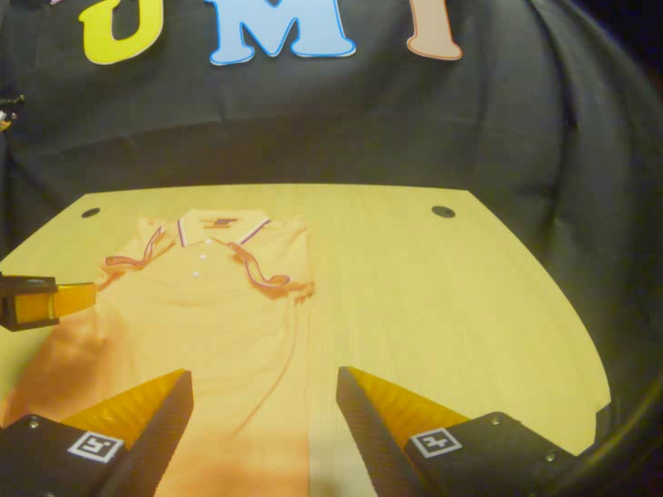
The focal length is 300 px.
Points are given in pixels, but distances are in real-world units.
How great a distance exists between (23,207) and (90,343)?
0.825 meters

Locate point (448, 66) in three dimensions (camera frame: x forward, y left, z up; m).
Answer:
(0.557, -0.334, 0.508)

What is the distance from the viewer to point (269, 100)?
0.605 m

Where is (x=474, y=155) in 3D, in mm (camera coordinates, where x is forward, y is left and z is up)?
(701, -409, 280)

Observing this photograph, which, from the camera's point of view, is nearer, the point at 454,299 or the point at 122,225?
the point at 454,299

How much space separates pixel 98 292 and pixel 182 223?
0.232m

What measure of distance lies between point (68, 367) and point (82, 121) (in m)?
0.797

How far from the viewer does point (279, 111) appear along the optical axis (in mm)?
625

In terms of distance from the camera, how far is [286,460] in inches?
7.46

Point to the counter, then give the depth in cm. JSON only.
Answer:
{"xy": [454, 307], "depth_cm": 37.9}

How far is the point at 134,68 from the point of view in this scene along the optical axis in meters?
0.492

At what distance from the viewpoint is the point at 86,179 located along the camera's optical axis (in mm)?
642

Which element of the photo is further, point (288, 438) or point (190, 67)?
point (190, 67)

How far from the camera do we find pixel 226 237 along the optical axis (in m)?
0.475

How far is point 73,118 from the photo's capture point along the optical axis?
521mm

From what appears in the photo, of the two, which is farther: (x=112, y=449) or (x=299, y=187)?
(x=299, y=187)

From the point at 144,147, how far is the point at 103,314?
0.578 meters

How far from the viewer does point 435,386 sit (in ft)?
0.891
